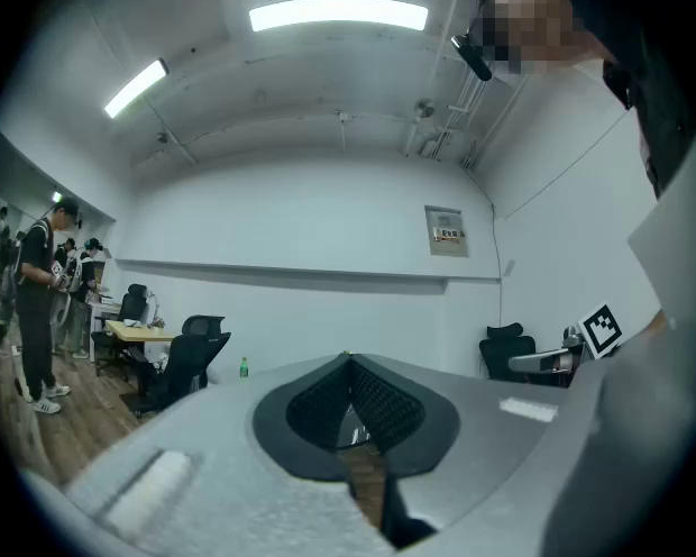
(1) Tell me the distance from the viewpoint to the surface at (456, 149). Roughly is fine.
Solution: approximately 161 cm
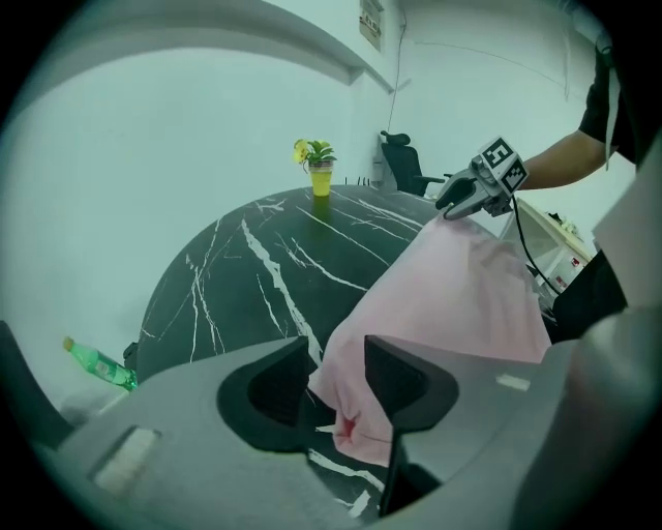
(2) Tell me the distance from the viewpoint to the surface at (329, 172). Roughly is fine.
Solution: approximately 41 cm
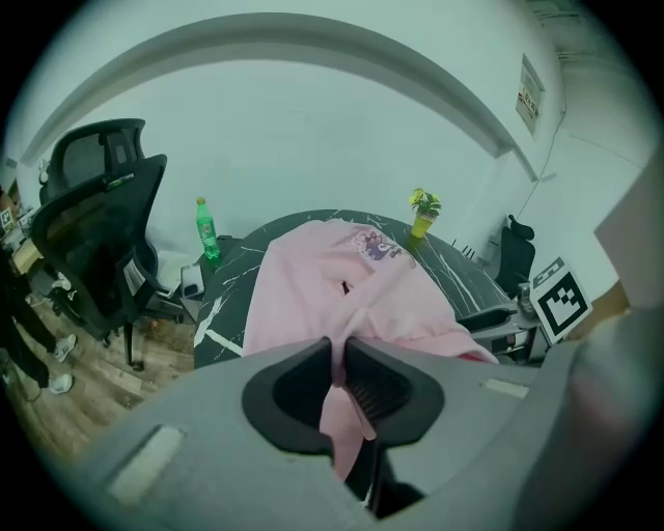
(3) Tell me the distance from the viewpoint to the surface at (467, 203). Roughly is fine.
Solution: approximately 96 cm
